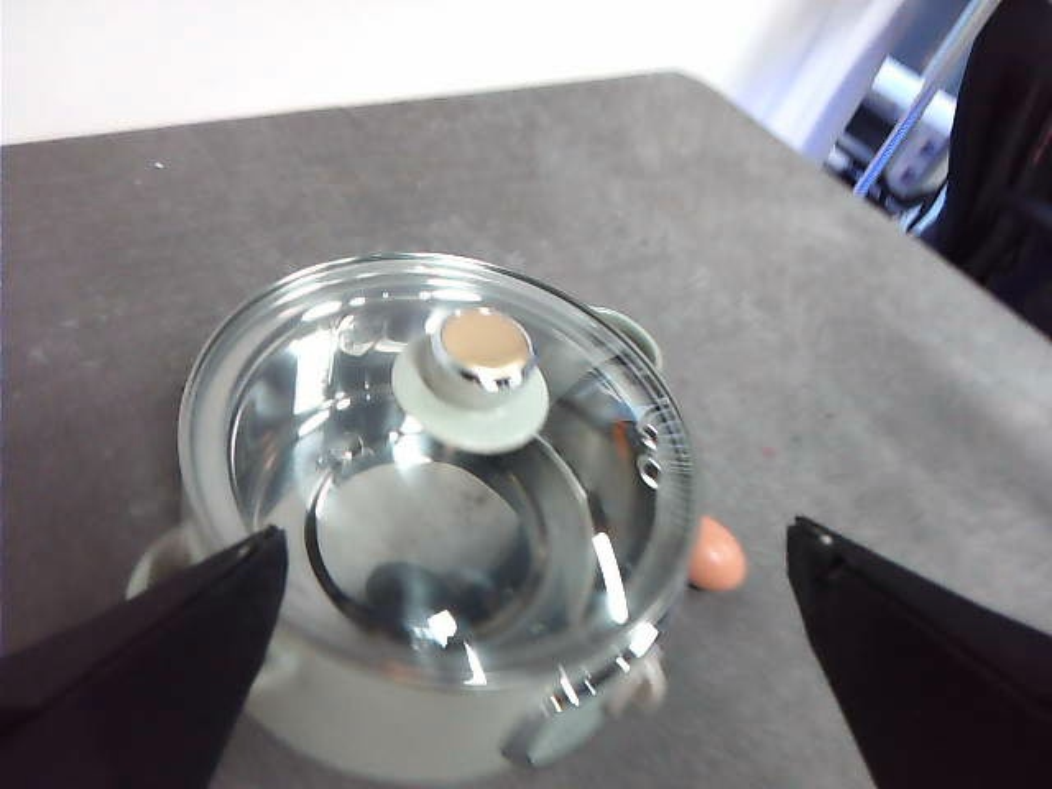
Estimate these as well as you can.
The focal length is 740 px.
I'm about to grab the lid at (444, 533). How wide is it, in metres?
0.235

